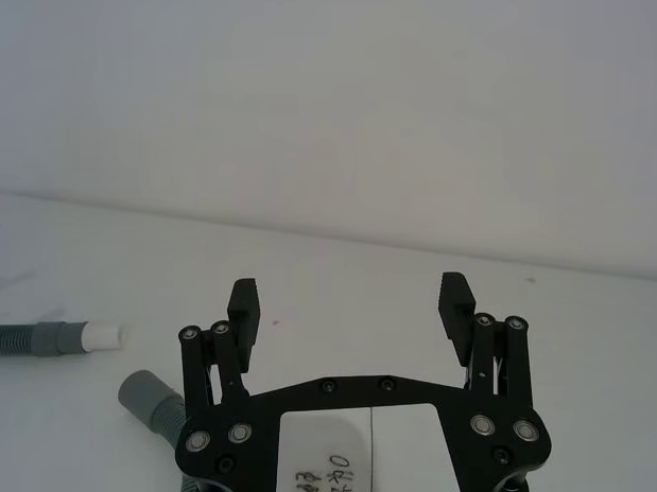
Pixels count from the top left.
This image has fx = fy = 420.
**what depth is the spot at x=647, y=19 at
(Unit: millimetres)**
315 mm

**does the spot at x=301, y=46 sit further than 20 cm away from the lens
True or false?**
True

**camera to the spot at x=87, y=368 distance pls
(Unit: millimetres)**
323 mm

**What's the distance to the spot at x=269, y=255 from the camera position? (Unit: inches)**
17.9 in

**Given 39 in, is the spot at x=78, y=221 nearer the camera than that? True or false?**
True

